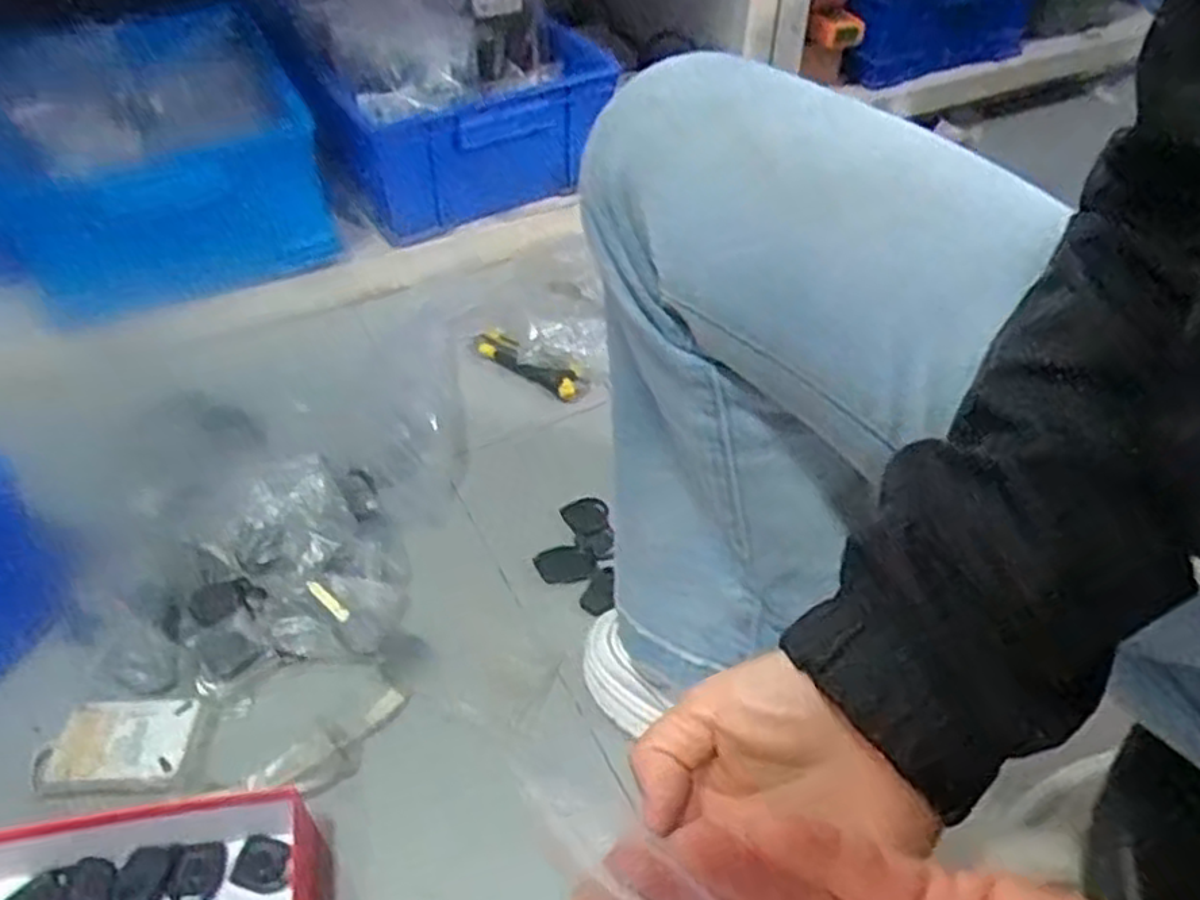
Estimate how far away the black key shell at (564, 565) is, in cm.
75.4
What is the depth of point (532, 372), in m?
0.90
